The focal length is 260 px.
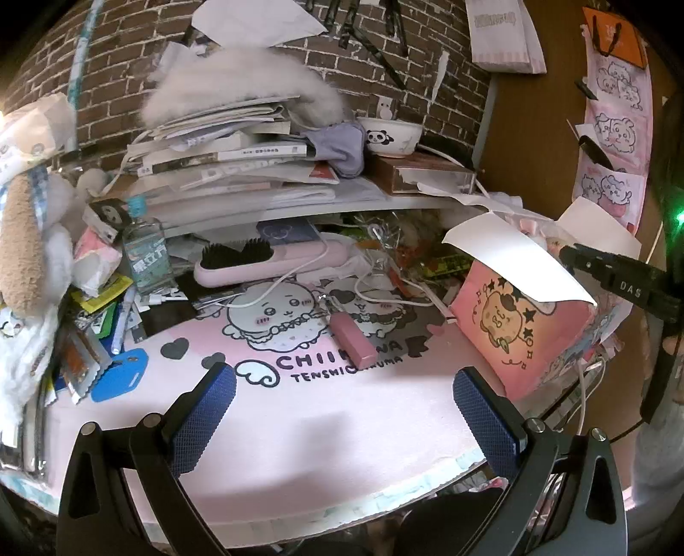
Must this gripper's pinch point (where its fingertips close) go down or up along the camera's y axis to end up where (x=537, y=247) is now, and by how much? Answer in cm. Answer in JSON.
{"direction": "up", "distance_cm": 7.2}

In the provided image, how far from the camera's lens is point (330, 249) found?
0.333 m

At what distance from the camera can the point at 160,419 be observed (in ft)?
0.209

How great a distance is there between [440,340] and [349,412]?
0.452 ft

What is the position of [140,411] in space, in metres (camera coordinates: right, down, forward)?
(-0.158, 0.094, 0.145)

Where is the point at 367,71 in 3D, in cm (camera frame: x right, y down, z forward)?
(6.4, -55.5, 48.9)

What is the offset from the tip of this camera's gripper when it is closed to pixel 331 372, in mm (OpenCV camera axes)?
(-9, 35, 90)

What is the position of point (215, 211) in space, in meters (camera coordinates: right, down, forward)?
(-0.151, -0.096, 0.279)

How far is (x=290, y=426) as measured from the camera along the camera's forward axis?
6.85 inches

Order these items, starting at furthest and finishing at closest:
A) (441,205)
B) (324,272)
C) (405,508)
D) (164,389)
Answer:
(441,205) → (324,272) → (164,389) → (405,508)

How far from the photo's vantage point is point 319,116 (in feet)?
1.271

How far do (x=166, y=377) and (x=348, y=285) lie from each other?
0.752 feet

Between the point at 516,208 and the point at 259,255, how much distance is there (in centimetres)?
31.9

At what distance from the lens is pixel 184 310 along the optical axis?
238mm

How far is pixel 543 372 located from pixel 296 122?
50.0 cm

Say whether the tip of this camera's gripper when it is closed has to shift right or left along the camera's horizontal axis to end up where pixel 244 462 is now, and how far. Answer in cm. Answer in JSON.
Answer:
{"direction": "left", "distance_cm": 6.6}

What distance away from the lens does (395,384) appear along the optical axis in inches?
8.65

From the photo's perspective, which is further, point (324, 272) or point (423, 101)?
point (423, 101)

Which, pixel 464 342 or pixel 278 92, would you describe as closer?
pixel 464 342

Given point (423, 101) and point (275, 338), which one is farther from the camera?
point (423, 101)

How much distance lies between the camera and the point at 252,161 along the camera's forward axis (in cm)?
30.9

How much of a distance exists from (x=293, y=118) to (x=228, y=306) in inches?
13.71

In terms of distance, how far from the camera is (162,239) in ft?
0.751

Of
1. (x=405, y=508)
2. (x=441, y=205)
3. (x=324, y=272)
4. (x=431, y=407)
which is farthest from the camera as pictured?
(x=441, y=205)

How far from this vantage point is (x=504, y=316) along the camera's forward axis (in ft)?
0.734

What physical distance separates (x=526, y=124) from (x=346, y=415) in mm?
800

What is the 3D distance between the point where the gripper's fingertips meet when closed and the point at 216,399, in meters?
0.064
